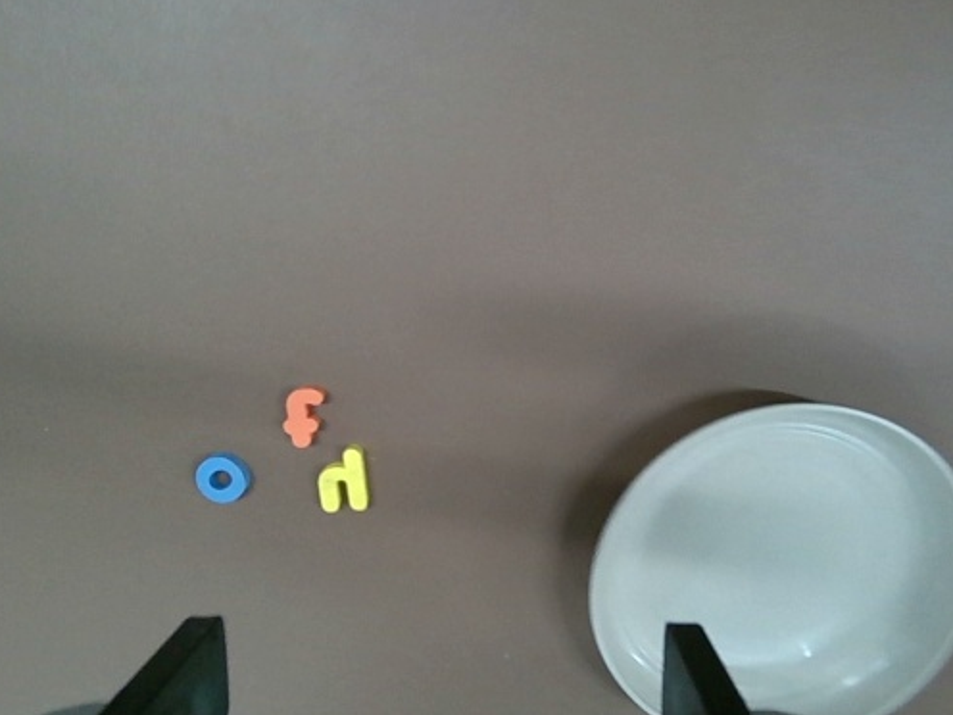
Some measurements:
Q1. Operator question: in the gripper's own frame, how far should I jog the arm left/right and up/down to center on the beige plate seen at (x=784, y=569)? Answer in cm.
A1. Move 16.4 centimetres to the right and 7.3 centimetres down.

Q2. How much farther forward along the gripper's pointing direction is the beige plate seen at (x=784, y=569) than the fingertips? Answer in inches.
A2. 8.7 inches ahead.

